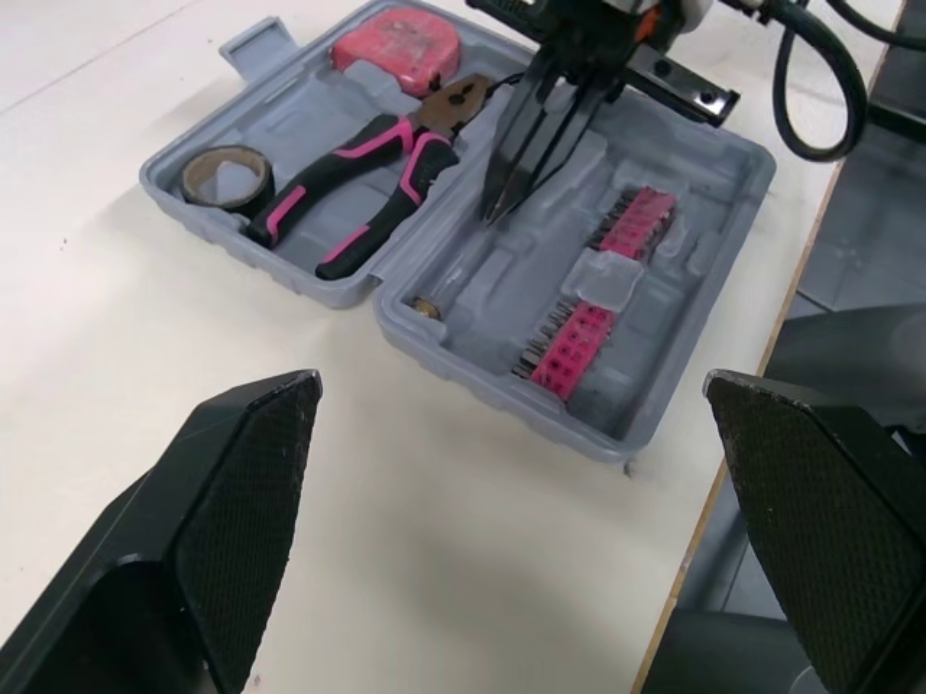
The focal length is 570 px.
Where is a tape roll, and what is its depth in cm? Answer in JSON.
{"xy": [213, 181], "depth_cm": 26.8}
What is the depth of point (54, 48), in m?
0.329
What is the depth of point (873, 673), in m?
0.063
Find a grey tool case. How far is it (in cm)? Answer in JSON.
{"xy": [502, 275], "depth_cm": 25.2}
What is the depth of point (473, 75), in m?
0.311
